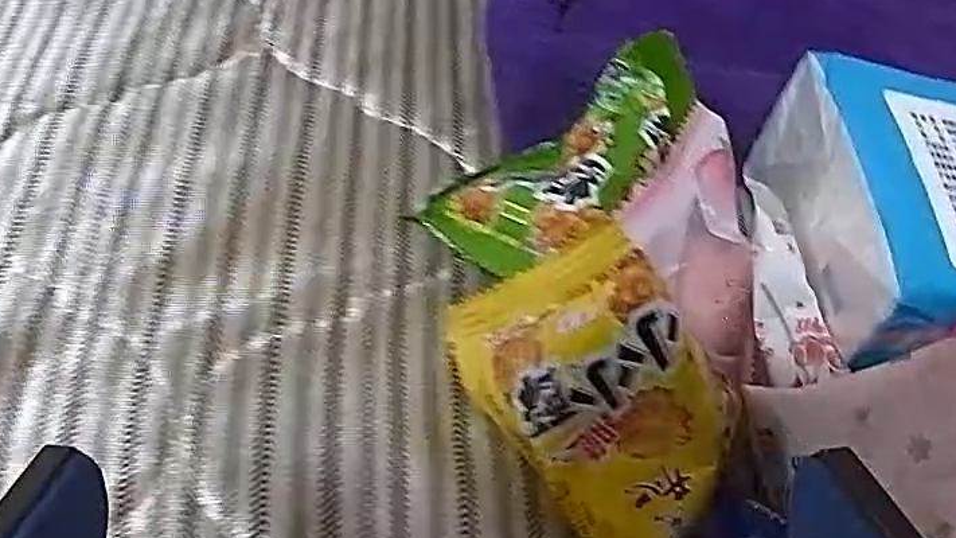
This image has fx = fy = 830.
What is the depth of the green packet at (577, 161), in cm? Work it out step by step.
Real span ~ 8.0 cm
Opposite edges: (456, 256), (689, 75)
Span in pixels = sqrt((689 - 456)**2 + (256 - 75)**2) = 295 px
Depth = focal length * real span / span in pixels = 830 * 8.0 / 295 = 22.5 cm
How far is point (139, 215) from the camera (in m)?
0.22
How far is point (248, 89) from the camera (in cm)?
25.8
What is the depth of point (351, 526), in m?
0.18
